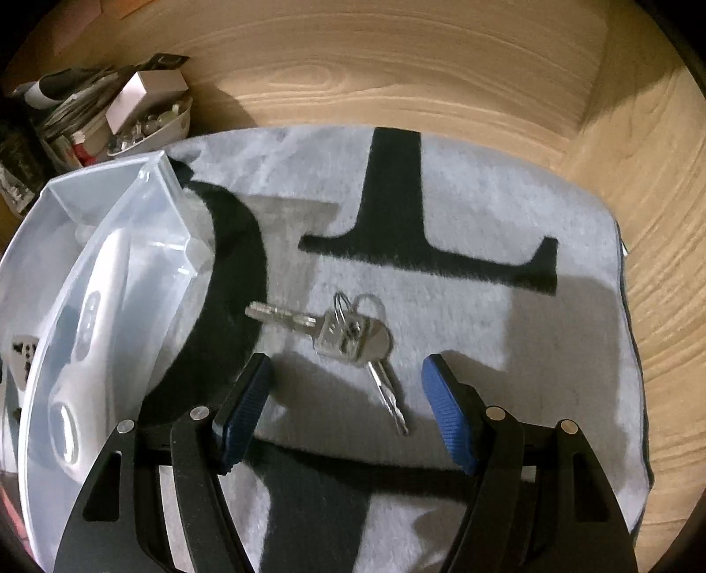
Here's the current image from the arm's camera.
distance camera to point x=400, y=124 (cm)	24.0
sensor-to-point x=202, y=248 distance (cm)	14.4
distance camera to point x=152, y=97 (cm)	16.5
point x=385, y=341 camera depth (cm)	12.6
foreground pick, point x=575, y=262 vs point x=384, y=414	point x=384, y=414
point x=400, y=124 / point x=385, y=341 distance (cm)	23.1
